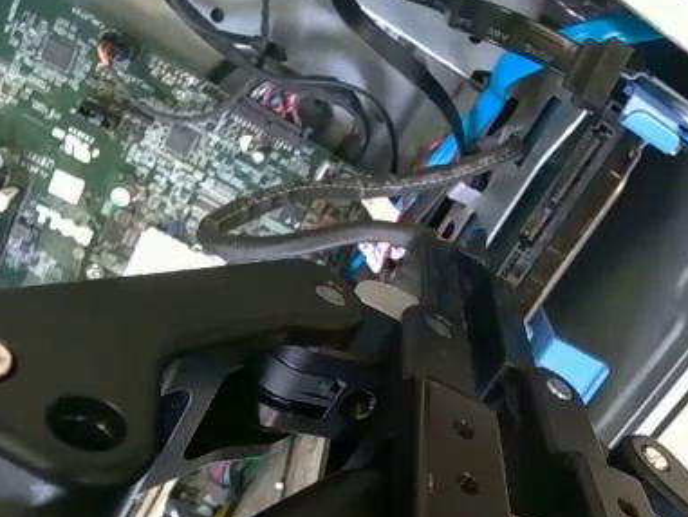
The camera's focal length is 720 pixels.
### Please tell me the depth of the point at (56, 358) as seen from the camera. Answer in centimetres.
7.7

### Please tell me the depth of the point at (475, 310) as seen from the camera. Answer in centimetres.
14.5

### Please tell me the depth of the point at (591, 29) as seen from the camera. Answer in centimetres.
17.6

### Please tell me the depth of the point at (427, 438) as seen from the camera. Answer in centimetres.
8.7

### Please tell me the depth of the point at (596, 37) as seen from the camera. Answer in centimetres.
17.5

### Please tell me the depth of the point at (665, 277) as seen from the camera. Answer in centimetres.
24.1

